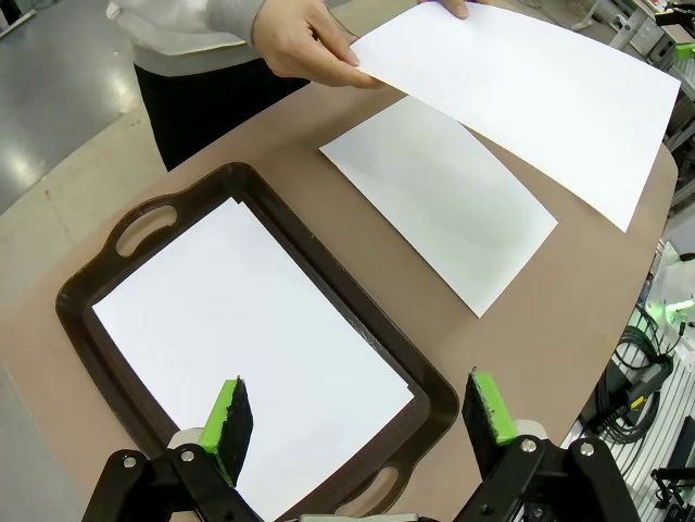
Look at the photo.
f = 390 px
Estimate the distance from the camera to pixel (273,487).
Pixel (273,487) sits about 35 cm away.
Estimate the depth separation of pixel (657,455) relative to pixel (92,404).
I'd say 22 cm.
Measure pixel (186,422) to pixel (626,15), straight line.
I get 484 cm.
Looking at this photo, what's the depth of pixel (186,422)?
Somewhere near 36 cm.
please estimate depth for pixel (126,186)
I'd say 137 cm.
